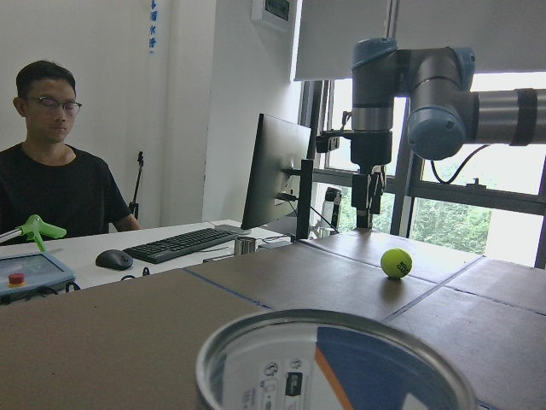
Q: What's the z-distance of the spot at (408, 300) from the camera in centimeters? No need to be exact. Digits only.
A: 76
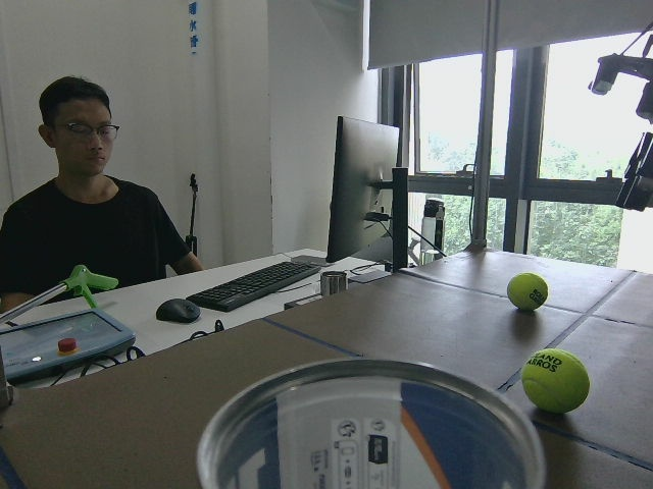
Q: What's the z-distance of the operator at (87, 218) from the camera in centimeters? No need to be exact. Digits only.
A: 138
